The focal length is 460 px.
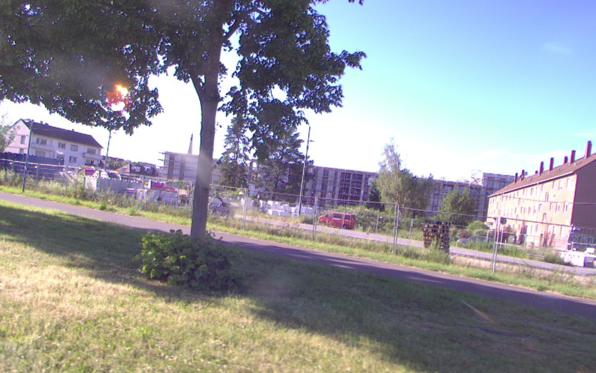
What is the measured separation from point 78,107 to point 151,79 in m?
7.61

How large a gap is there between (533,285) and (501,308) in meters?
5.05

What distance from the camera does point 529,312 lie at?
29.7ft

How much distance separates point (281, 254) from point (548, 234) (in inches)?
2210

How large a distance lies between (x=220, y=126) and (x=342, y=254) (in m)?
9.17

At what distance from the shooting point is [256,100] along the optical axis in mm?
10033

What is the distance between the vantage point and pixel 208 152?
8.08m

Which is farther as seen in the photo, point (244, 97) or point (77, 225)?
point (77, 225)

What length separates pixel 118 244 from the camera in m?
11.4

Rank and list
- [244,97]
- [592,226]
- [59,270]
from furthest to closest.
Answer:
1. [592,226]
2. [244,97]
3. [59,270]

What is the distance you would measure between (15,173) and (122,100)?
27.8 meters

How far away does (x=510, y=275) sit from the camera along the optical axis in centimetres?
1506

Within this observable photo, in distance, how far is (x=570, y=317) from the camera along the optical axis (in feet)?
29.5

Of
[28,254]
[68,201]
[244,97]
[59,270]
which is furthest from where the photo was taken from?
[68,201]

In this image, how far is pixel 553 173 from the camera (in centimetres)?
6698

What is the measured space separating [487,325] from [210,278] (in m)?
4.76

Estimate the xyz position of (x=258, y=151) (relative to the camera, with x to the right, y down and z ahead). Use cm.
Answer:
(-86, -74, 1030)

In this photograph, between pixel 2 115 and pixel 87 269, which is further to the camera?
pixel 2 115

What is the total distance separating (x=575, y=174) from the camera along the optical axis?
173 ft

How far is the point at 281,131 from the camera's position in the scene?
9849 millimetres

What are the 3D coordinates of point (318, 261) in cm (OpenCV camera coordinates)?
(60, 214, 1377)

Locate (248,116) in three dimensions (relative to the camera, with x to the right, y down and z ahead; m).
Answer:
(-1.04, -1.39, 9.77)

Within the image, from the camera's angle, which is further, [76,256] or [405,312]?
[76,256]
